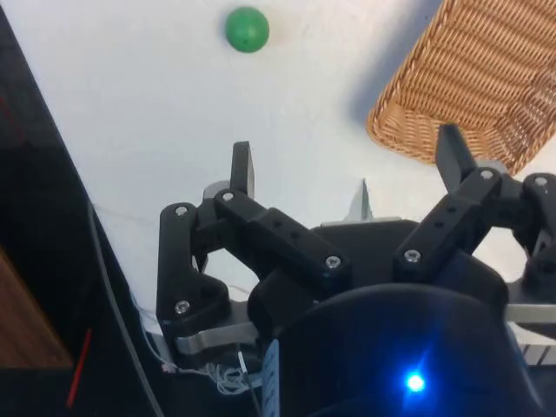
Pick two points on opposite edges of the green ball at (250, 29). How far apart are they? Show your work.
Physical size ≈ 4.5 cm
Opposite edges: (224, 29), (269, 29)
Size in pixels = 269 − 224 = 45 px
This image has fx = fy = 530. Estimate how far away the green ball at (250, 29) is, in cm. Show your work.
Depth = focal length × physical size ÷ size in pixels = 530 × 4.5 ÷ 45 = 53.0 cm
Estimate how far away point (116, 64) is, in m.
0.587
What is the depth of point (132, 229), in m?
0.780
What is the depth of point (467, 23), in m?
0.530
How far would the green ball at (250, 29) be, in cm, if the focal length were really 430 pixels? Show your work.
Depth = focal length × physical size ÷ size in pixels = 430 × 4.5 ÷ 45 = 43.0 cm
